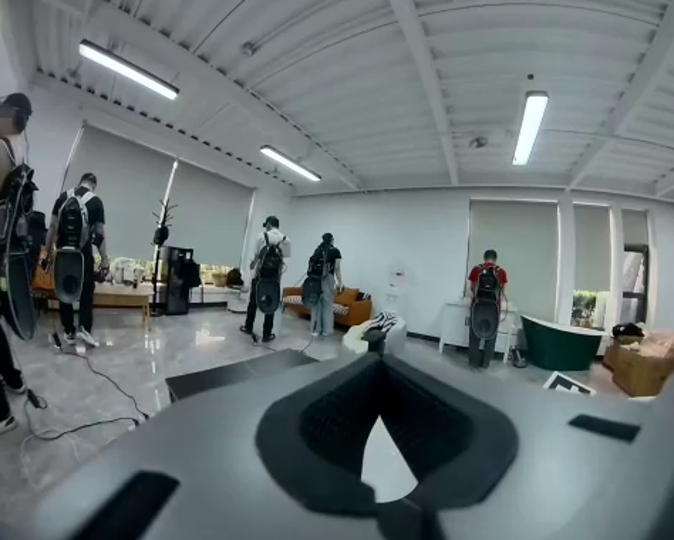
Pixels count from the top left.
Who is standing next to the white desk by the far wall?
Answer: a person in a red shirt
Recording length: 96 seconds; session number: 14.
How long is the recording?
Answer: 96 seconds
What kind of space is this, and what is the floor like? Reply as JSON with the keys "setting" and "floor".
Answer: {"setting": "large indoor room", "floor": "shiny grey"}
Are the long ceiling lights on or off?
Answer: on
Along the viewing direction, how far away is the orange sofa at (346, 307)?
Answer: 340 centimeters
